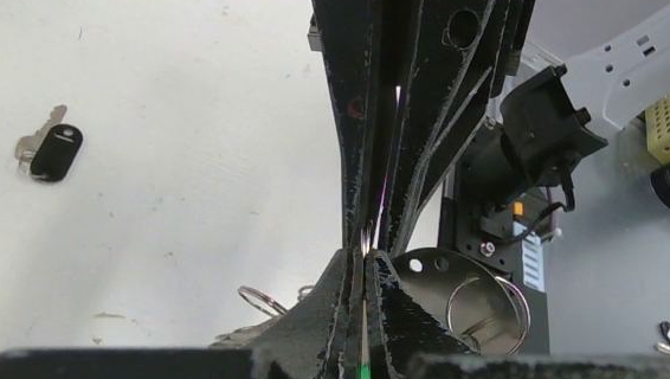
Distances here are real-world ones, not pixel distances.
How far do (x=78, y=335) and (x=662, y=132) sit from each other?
2.551 ft

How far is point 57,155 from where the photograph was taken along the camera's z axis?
0.363 metres

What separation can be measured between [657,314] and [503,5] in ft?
1.856

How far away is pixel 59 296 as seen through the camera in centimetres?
32.4

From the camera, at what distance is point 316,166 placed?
18.13 inches

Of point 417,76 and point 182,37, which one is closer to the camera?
point 417,76

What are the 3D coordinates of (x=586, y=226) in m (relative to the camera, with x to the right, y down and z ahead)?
(0.298, 0.044, 0.589)

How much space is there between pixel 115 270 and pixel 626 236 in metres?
0.577

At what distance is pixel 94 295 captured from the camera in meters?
0.333

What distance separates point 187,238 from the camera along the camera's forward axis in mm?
377

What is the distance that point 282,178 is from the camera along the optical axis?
43.8cm

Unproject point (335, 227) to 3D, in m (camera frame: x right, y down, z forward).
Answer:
(0.001, 0.033, 0.436)

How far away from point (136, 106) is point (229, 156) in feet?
0.263

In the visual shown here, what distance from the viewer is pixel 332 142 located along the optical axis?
48.2 centimetres

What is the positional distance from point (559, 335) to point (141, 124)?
1.388 ft

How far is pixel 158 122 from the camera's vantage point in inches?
16.31

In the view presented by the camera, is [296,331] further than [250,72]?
No

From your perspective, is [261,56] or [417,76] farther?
[261,56]

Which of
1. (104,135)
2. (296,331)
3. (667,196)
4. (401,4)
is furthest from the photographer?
(667,196)

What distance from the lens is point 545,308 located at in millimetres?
495

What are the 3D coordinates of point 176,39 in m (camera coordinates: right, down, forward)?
(-0.138, -0.131, 0.463)

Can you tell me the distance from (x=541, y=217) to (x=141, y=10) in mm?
424

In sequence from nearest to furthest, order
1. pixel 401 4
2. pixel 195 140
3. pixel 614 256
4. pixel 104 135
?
pixel 401 4 → pixel 104 135 → pixel 195 140 → pixel 614 256
